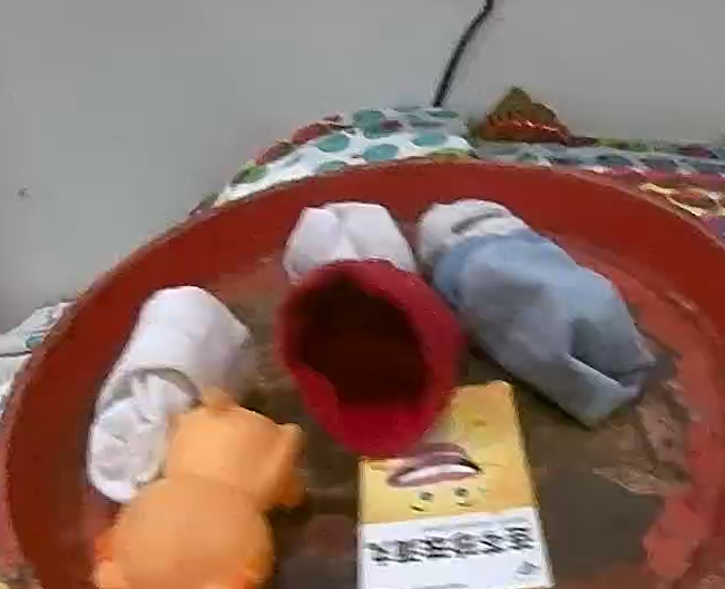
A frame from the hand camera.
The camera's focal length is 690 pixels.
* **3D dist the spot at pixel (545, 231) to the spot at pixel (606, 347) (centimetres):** 14.8
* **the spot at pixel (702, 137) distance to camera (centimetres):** 48.4
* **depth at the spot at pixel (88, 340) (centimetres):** 31.8
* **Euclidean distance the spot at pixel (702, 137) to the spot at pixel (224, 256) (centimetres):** 36.5
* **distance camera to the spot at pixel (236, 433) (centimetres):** 20.9
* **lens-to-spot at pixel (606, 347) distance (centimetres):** 23.7
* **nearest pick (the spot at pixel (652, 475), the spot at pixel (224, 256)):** spot at pixel (652, 475)
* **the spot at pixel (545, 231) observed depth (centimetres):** 37.4
